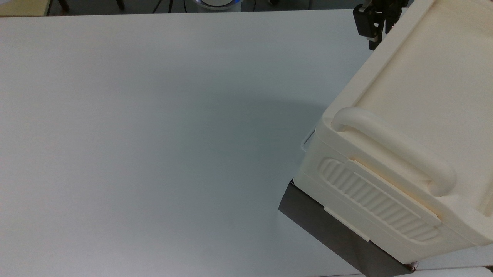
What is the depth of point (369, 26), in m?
0.553
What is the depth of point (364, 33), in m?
0.577
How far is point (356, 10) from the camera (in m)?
0.544
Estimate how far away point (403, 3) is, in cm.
60.2
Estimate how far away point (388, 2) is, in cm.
54.8
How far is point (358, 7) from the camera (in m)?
0.541
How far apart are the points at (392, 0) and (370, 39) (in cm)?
6.9
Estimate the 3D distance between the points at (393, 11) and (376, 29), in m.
0.063
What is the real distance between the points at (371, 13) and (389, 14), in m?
0.098
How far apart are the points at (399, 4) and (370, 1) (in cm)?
7.5
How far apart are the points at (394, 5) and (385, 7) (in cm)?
4.9
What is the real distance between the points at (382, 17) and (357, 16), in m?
0.045
